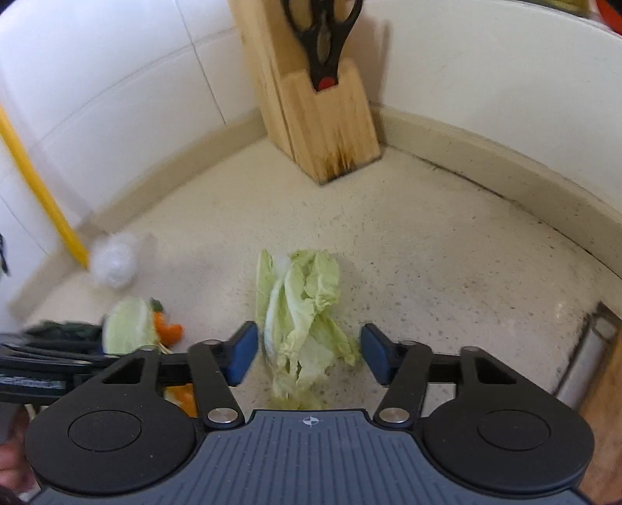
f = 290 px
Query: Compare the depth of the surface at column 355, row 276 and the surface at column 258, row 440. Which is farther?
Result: The surface at column 355, row 276.
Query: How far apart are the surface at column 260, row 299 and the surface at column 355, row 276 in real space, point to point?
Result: 7.0 centimeters.
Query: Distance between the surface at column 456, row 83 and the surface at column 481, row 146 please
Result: 6.1 centimeters.
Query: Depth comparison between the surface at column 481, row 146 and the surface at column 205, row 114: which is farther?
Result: The surface at column 205, row 114.
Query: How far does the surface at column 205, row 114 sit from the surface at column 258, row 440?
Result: 40.0 centimeters.
